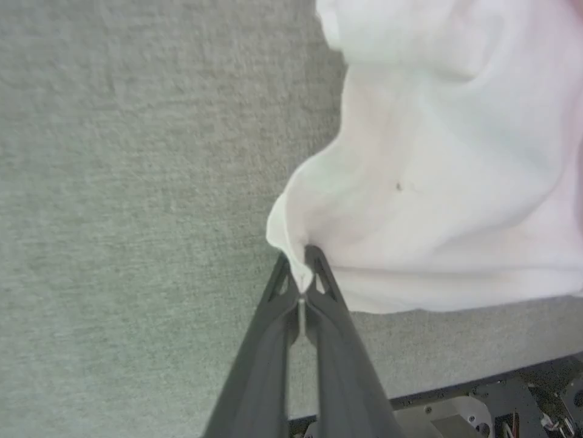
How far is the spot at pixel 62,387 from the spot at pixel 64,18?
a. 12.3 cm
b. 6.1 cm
a

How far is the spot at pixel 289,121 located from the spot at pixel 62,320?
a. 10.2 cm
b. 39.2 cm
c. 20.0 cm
a

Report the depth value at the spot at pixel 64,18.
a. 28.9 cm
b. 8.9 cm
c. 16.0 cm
b

